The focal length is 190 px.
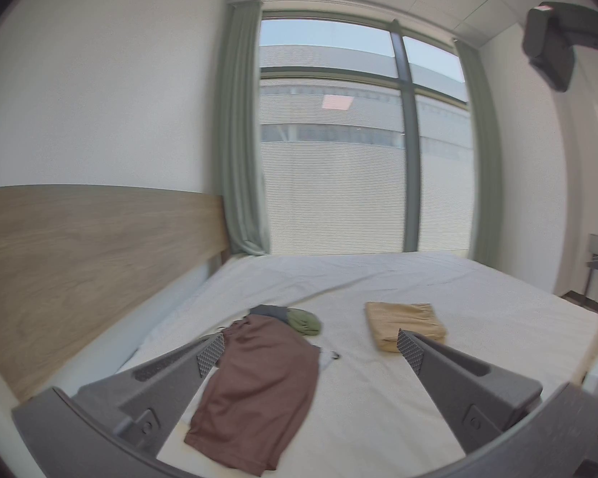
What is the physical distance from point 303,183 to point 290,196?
15.6cm

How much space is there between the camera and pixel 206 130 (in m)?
1.138

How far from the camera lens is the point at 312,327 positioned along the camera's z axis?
0.559 m

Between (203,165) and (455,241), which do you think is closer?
(203,165)

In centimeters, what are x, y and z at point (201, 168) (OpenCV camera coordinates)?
(-64.4, -46.6, 111.2)

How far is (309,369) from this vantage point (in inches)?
15.19

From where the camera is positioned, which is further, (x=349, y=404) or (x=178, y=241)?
(x=178, y=241)

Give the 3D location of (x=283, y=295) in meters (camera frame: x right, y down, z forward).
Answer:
(-0.071, 0.249, 0.804)

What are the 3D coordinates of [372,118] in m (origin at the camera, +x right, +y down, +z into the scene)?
(0.677, -1.128, 1.479)

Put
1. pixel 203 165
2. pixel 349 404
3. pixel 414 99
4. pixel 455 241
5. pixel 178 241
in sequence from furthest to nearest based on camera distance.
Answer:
pixel 455 241 > pixel 414 99 > pixel 203 165 > pixel 178 241 > pixel 349 404

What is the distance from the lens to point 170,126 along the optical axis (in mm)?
748

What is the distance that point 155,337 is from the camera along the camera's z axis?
1.533 ft

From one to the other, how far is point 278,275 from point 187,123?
1.055 meters

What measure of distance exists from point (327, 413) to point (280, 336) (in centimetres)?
23.8

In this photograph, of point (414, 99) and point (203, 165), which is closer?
point (203, 165)

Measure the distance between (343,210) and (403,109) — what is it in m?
1.204

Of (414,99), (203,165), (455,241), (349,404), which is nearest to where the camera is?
(349,404)

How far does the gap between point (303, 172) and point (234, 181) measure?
58.2 centimetres

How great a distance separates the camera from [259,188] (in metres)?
1.365

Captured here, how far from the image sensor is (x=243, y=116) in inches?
48.74

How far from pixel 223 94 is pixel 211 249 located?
47.08 inches

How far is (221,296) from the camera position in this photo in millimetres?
778

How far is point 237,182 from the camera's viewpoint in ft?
4.238
